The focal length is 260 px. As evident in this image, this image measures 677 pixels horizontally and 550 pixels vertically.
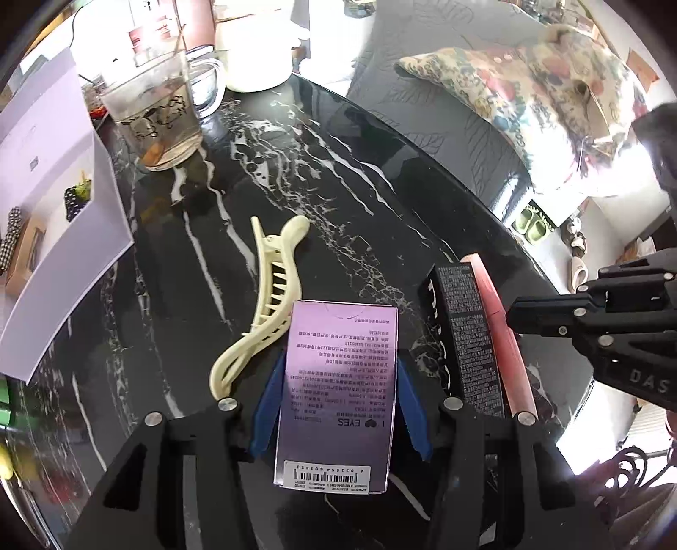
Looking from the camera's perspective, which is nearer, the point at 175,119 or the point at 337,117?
the point at 175,119

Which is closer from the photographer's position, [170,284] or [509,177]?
[170,284]

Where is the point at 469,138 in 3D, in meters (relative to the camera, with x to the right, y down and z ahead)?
(0.187, -0.209, 0.291)

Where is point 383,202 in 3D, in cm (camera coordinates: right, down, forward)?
(3.4, -6.1, 18.0)

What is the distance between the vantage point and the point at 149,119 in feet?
0.453

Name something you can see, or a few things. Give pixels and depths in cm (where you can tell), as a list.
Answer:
- purple carton [338,392]: 10.6 cm
- black carton [465,334]: 12.1 cm
- pink tube [502,334]: 12.2 cm
- cream hair clip [267,297]: 13.6 cm
- white pot [257,47]
- lilac box [55,203]

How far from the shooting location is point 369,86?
0.375m

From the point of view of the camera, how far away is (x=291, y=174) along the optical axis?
0.625 feet

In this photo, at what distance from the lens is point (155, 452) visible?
0.048 meters

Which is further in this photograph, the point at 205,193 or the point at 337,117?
the point at 337,117

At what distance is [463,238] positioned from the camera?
0.170 metres

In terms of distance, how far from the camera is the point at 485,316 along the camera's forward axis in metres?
0.124

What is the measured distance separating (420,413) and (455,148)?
0.368 meters

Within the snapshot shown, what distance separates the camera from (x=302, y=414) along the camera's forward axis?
0.102m

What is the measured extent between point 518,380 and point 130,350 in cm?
23.7

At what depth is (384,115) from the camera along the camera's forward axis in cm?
37.8

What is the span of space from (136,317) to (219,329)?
0.230 ft

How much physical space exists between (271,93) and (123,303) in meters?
0.299
